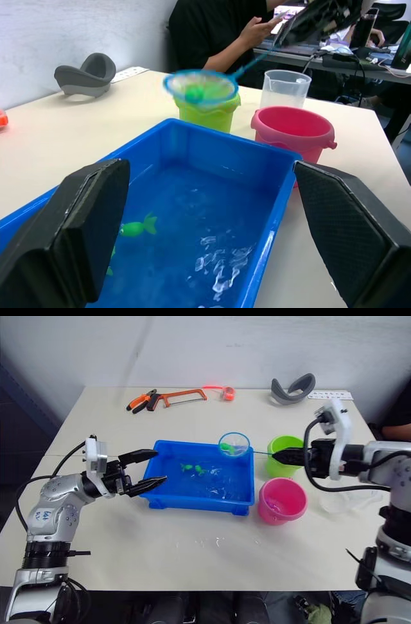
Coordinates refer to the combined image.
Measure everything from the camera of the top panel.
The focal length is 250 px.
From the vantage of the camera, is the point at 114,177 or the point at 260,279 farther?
the point at 260,279

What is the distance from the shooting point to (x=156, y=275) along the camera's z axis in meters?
0.238

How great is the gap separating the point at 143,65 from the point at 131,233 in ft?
2.895

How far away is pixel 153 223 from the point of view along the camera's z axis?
29.2cm

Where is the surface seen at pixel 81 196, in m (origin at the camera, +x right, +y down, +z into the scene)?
(-0.031, 0.011, 0.065)

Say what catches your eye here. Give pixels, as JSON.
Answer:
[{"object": "person", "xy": [218, 31]}]

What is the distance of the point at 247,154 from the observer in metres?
0.331

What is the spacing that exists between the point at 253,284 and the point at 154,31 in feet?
3.591

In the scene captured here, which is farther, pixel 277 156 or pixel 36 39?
pixel 36 39

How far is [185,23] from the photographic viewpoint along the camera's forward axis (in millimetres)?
1032

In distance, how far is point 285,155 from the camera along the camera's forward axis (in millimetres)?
308

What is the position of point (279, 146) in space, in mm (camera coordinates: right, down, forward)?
(103, -8, 332)

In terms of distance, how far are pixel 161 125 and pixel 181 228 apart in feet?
0.508

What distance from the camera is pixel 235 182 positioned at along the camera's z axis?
13.76 inches

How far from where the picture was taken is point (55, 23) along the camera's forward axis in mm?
671

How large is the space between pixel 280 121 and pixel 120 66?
27.41 inches

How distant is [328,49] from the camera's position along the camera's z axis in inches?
50.22

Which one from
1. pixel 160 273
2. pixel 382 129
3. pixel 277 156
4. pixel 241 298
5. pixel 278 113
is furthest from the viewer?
pixel 382 129
